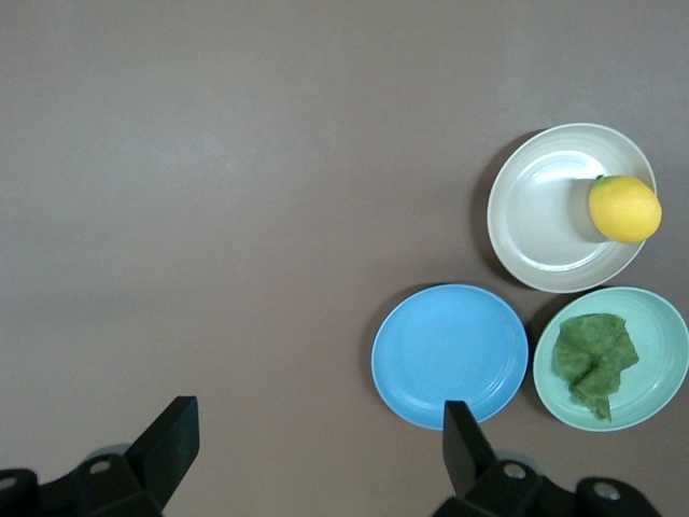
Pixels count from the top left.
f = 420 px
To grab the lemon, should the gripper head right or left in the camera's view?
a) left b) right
b)
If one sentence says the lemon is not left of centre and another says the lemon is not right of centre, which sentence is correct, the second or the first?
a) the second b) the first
b)
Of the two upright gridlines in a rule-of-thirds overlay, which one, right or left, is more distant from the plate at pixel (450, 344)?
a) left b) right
a)
